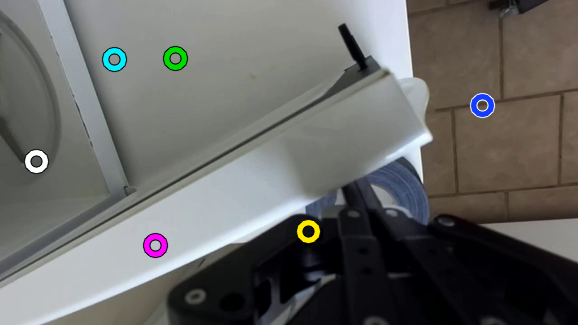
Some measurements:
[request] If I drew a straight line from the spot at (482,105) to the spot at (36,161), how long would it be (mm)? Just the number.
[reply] 1176
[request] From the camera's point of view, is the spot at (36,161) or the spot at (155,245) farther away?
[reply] spot at (36,161)
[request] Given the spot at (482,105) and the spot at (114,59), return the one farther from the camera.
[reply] spot at (482,105)
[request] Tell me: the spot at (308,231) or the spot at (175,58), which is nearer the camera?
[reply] spot at (308,231)
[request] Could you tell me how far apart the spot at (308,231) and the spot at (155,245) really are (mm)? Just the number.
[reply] 102
